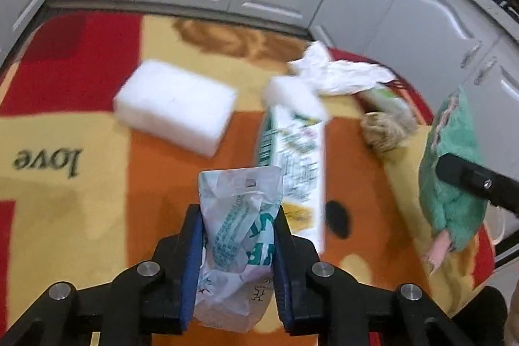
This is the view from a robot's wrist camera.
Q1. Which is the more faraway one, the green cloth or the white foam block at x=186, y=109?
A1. the white foam block

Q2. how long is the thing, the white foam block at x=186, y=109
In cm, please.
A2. 8.7 centimetres

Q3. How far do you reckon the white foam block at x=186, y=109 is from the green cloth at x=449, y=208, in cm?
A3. 20.1 centimetres

